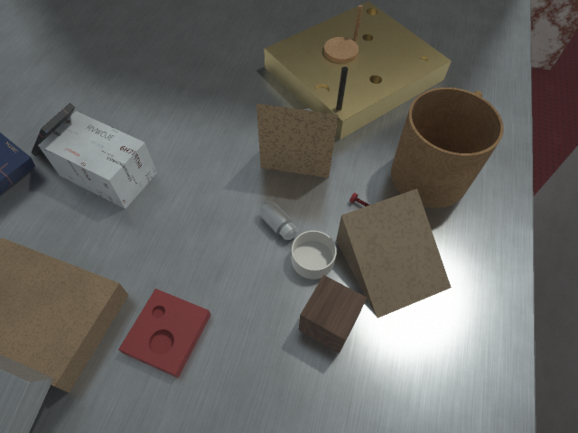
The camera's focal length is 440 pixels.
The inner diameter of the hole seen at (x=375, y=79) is 0.7 inches.
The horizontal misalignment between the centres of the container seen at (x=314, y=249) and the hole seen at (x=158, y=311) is 6.6 inches.
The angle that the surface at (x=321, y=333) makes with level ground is 90 degrees.
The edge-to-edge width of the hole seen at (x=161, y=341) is 0.9 inches.
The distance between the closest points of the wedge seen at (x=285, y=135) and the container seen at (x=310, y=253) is 3.5 inches.
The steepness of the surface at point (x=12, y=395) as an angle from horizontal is 18 degrees.
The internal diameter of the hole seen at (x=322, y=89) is 0.7 inches.
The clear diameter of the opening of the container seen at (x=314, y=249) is 1.7 inches.
